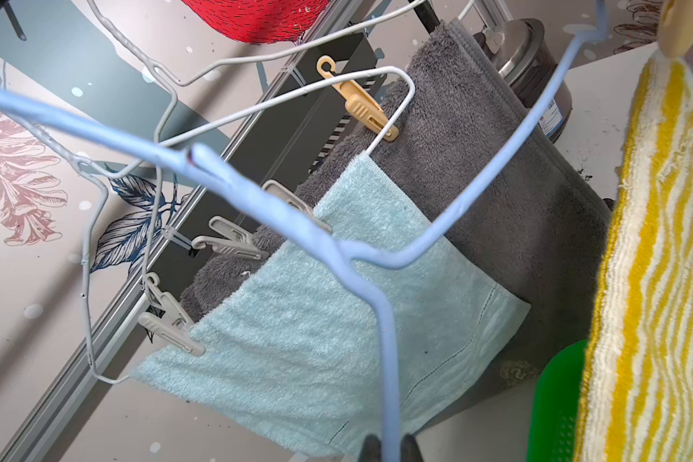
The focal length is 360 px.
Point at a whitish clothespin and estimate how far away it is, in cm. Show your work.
Position in the image: (171, 325)
Edges: (152, 332), (182, 308)
Span in pixels = √((182 - 152)² + (332 - 308)²) = 38 px
True span ≈ 3.1 cm
Distance = focal length × true span / span in pixels = 360 × 3.1 / 38 = 29.4 cm
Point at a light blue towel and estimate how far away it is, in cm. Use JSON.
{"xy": [286, 371], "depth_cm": 34.1}
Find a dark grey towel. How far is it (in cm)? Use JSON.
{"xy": [532, 231], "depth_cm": 34.2}
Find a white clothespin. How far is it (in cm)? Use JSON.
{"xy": [234, 244], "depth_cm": 30.2}
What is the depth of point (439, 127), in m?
0.277
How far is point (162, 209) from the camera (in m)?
0.498
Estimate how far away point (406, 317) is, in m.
0.341
